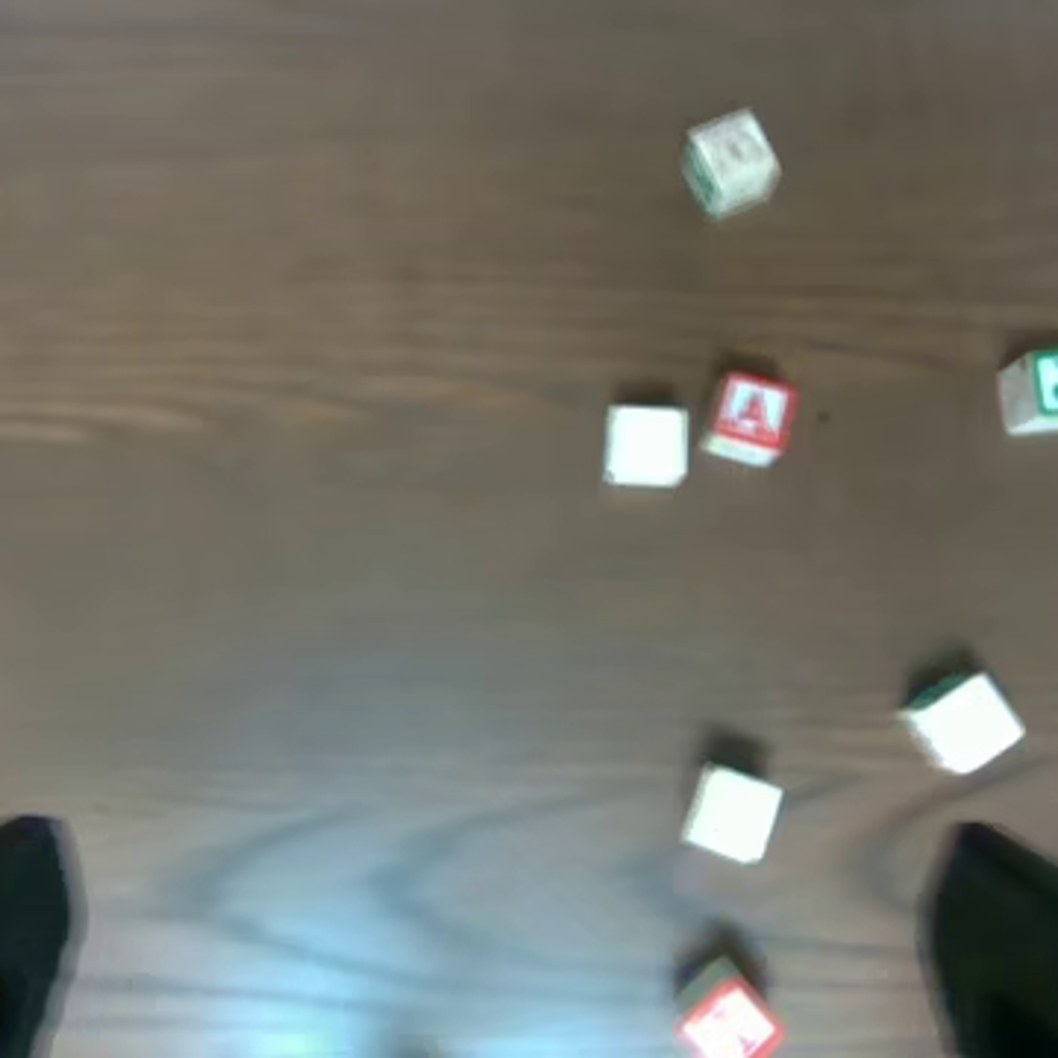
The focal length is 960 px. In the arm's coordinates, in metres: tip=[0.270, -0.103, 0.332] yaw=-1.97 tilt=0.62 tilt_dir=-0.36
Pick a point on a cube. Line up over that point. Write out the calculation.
Cube: pixel (1056, 398)
Where the gripper would land: (510, 730)
Gap right in the picture ≈ 0.237 m
Gap up in the picture ≈ 0.143 m
Picture right, in the arm's axes = (cos(yaw), sin(yaw)) = (cos(-1.97), sin(-1.97)) = (-0.389, -0.921)
Picture up, in the arm's axes = (-sin(yaw), cos(yaw)) = (0.921, -0.389)
Move = gap right × picture right + gap up × picture up = 0.237 × (-0.389, -0.921) + 0.143 × (0.921, -0.389) = (0.040, -0.274) m
New position = tip + move = (0.270, -0.103) + (0.040, -0.274) = (0.310, -0.377) m
Length of the move = √(0.040² + (-0.274)²) = 0.277 m
Lined up before moving (within 0.02 m)? 0.277 ≥ 0.02, so no
